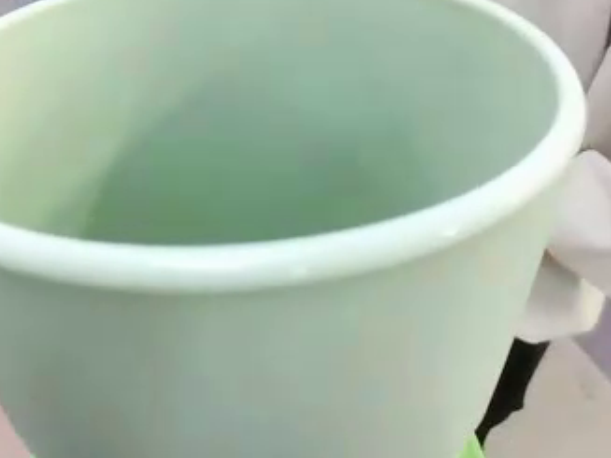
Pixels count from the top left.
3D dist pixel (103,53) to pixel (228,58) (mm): 22
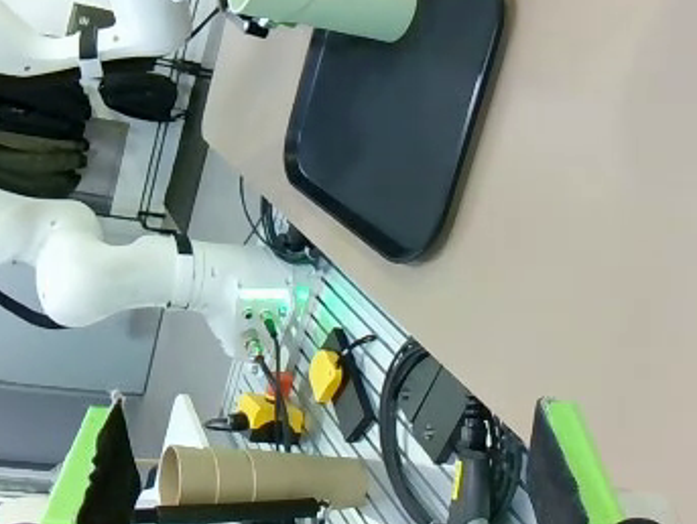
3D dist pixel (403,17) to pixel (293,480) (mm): 538
